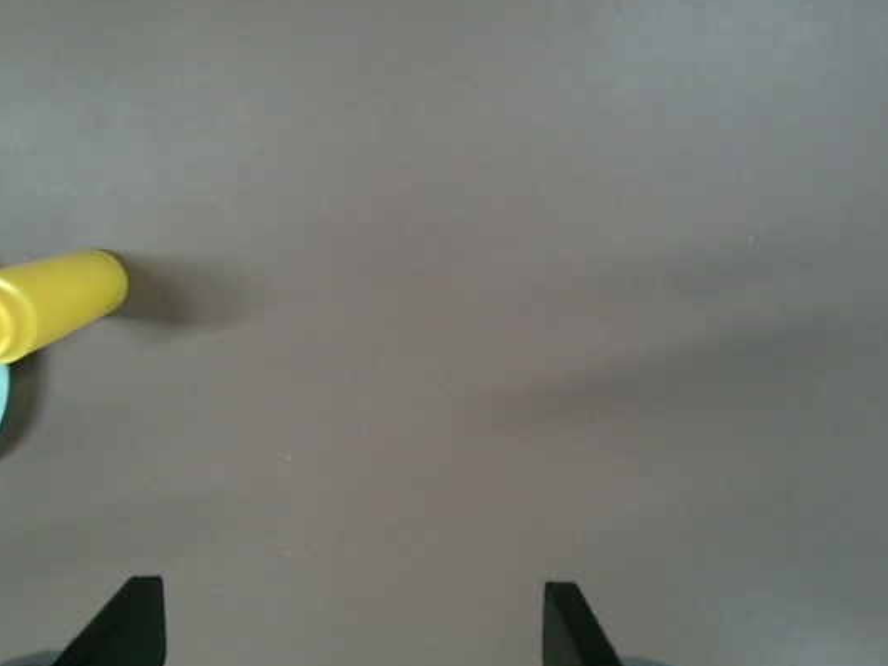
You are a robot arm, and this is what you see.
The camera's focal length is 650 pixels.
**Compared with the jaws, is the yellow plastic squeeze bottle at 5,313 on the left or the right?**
The yellow plastic squeeze bottle at 5,313? left.

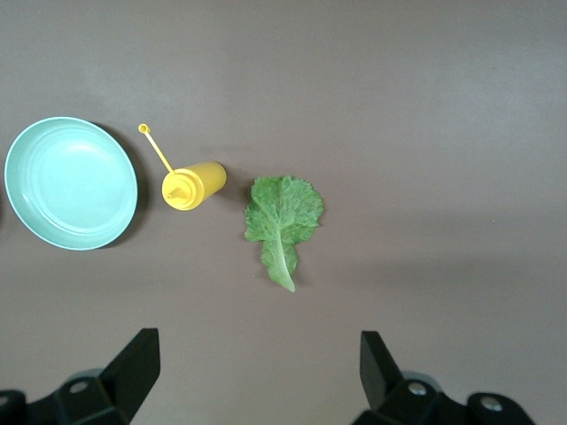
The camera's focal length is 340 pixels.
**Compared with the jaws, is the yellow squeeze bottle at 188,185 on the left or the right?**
The yellow squeeze bottle at 188,185? left.

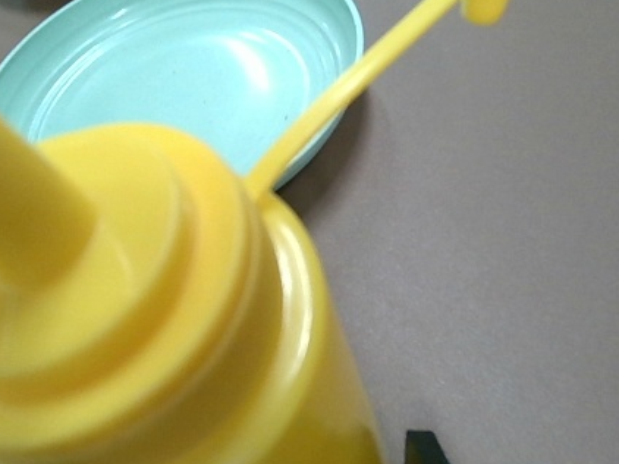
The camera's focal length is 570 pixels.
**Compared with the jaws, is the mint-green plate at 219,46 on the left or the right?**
The mint-green plate at 219,46? left.

